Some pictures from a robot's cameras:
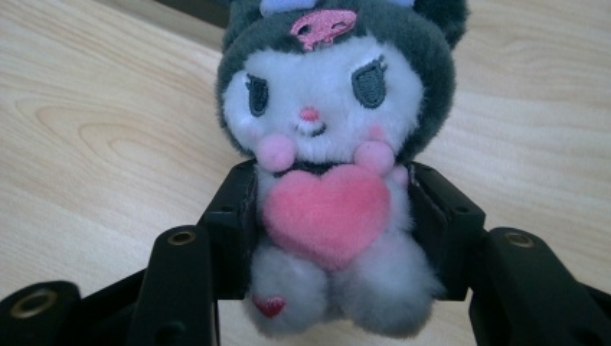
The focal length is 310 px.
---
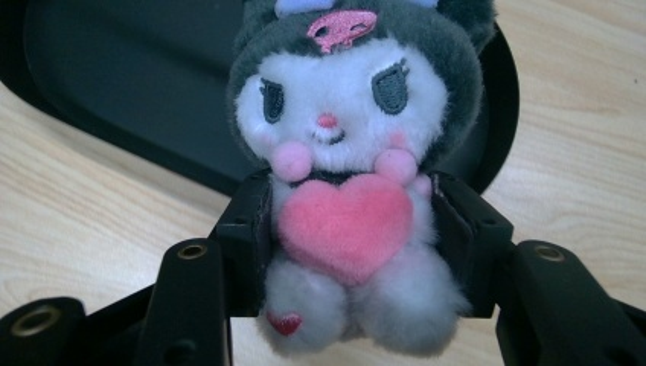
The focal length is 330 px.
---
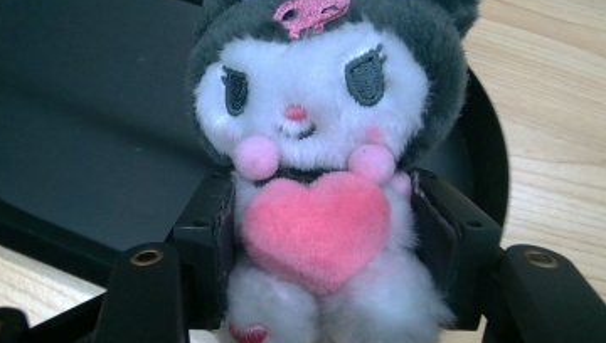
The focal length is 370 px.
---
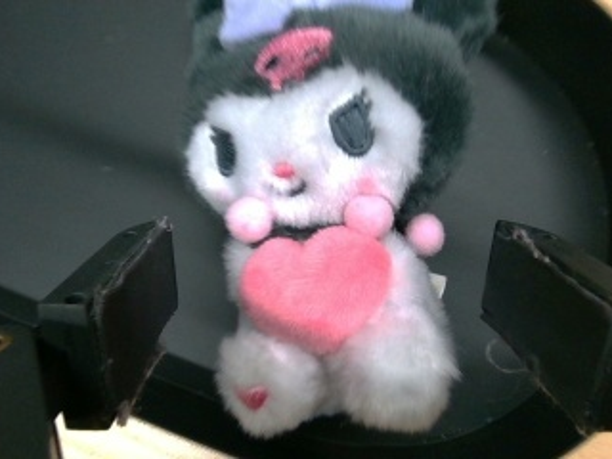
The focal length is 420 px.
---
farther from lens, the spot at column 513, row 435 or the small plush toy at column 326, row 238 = the spot at column 513, row 435
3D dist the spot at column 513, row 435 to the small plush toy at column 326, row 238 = 8.3 cm
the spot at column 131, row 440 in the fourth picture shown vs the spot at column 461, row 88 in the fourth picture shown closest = the spot at column 461, row 88 in the fourth picture shown
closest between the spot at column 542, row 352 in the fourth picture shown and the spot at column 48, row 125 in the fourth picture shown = the spot at column 542, row 352 in the fourth picture shown
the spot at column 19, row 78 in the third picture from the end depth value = 19.7 cm
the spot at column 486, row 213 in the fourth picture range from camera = 13.5 cm
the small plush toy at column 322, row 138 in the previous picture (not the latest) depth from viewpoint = 7.6 cm
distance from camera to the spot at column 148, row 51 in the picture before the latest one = 18.8 cm
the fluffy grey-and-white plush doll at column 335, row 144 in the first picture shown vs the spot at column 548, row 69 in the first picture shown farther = the spot at column 548, row 69 in the first picture shown
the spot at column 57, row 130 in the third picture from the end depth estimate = 19.6 cm
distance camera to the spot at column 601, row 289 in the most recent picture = 6.4 cm
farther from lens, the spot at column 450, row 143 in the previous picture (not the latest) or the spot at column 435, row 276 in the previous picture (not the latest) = the spot at column 450, row 143 in the previous picture (not the latest)
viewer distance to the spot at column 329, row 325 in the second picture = 6.8 cm
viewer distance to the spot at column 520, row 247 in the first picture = 6.4 cm
